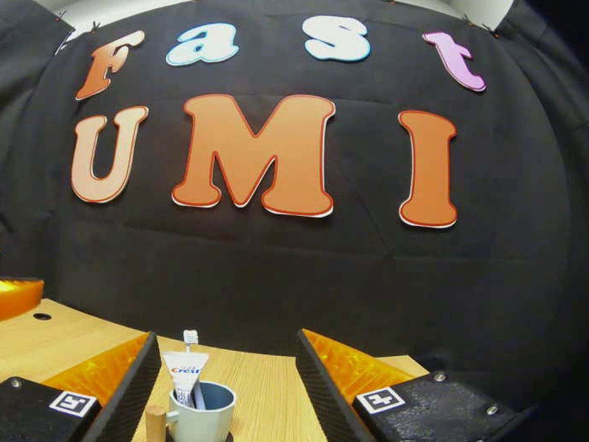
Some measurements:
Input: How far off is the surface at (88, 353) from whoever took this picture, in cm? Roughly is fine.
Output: 36
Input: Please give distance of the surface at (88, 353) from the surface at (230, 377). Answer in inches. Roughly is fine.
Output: 11
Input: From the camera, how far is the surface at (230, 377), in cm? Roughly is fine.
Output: 43
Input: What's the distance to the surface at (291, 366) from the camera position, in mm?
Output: 518
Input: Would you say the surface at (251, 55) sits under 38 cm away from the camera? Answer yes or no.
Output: no
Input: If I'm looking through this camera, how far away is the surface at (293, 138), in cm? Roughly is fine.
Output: 54
